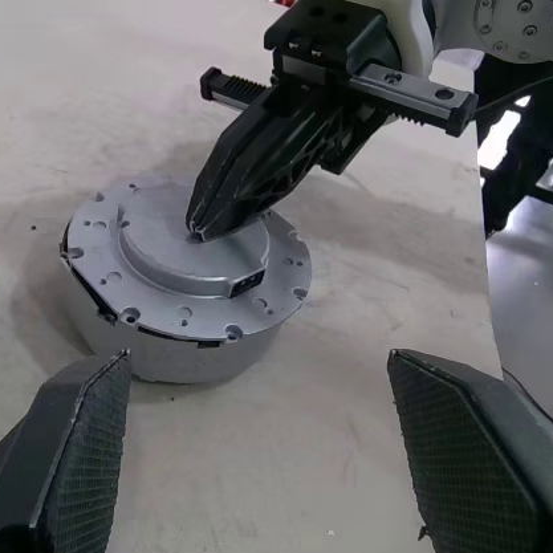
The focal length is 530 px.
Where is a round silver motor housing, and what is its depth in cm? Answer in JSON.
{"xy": [196, 308], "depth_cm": 17.4}
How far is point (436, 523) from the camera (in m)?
0.082
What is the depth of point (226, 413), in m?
0.178
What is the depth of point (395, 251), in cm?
26.9
